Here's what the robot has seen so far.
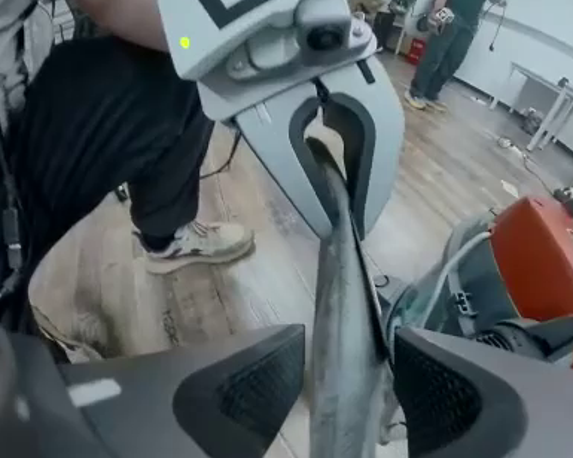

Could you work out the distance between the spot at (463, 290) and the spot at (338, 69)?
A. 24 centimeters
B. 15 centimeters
A. 24 centimeters
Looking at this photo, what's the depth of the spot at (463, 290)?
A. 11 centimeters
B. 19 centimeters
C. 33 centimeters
B. 19 centimeters
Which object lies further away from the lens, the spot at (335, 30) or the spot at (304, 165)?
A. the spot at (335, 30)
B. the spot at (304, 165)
B. the spot at (304, 165)
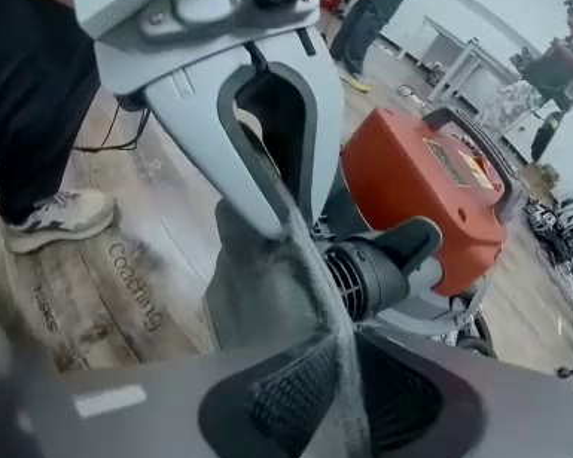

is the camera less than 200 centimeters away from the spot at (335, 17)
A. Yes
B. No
B. No
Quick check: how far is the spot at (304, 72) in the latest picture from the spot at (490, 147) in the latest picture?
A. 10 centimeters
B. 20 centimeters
B. 20 centimeters
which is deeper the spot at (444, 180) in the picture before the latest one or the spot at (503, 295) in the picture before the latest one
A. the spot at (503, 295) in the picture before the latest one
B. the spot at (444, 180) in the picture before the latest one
B. the spot at (444, 180) in the picture before the latest one
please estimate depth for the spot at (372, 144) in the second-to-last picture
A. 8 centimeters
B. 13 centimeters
B. 13 centimeters
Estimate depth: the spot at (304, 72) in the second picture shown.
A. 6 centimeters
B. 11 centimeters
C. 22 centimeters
B. 11 centimeters
